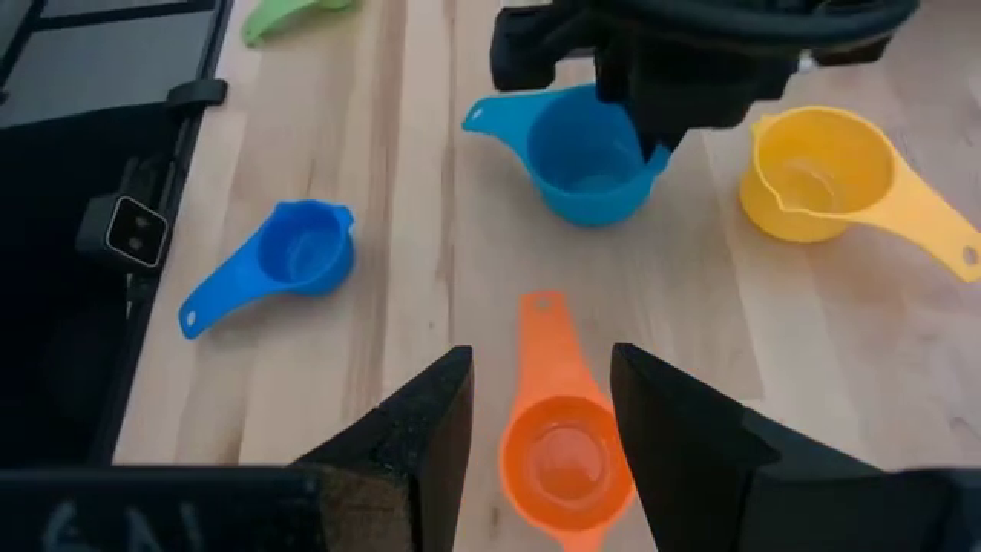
the orange cup at (563, 466) distance (gripper tips) = 7.7 inches
the yellow handle at (911, 213) offset from the gripper tips along pointing direction = 6.8 inches
the light blue cup at (570, 135) forward separation from the jaw tips along the gripper's axis = 10.1 inches
finger alignment to the light blue cup at (570, 135) = Right 1.7 inches; up 1.1 inches
the yellow handle at (911, 213) L/R of the jaws = Right
